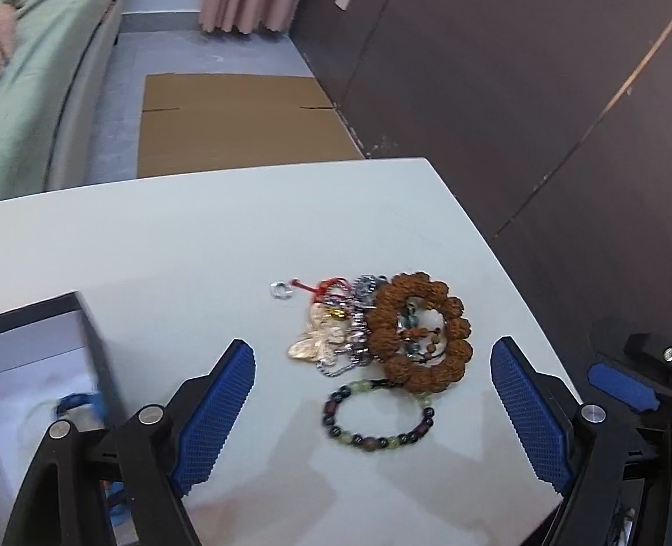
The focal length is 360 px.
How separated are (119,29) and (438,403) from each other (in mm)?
1777

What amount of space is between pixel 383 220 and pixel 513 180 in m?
0.489

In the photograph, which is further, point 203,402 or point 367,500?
point 367,500

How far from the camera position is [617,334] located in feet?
0.381

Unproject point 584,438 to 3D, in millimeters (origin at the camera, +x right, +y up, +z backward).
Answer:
(57, -40, -62)

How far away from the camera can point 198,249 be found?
23.6 centimetres

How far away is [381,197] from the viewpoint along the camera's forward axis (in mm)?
323

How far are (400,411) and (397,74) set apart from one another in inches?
36.83

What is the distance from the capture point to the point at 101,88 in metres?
0.902

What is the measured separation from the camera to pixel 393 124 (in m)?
0.941

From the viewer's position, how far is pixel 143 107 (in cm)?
91.4

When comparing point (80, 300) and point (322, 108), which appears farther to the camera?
point (322, 108)

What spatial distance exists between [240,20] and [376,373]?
1.584 metres

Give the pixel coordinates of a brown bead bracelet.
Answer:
(420, 334)

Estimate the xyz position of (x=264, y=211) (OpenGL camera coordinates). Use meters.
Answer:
(-0.056, 0.048, -0.273)

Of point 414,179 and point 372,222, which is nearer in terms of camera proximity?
point 372,222

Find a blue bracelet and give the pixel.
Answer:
(79,405)

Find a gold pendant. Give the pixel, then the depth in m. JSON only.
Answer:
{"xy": [333, 340], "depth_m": 0.231}

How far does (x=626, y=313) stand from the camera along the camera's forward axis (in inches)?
18.59

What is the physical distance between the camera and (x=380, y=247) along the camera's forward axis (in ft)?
0.950

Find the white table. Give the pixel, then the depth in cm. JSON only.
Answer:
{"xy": [196, 248], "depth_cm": 23.6}

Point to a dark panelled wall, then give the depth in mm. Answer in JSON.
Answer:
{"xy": [572, 51], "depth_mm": 449}
